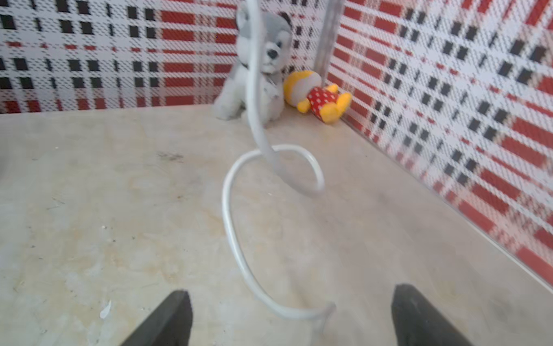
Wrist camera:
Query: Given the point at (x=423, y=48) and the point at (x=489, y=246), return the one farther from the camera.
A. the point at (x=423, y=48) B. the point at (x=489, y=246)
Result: A
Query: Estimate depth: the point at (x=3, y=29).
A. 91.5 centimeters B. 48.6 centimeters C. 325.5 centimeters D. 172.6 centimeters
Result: B
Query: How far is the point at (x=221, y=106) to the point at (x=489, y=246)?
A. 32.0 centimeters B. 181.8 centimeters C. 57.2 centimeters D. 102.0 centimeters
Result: C
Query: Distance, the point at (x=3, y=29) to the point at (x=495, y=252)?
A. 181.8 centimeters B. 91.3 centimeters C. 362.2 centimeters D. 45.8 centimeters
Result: B
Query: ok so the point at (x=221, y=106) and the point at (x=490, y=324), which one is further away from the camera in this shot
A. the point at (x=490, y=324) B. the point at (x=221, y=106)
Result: B
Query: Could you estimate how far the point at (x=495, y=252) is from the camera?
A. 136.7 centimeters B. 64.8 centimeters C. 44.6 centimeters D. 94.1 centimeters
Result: C
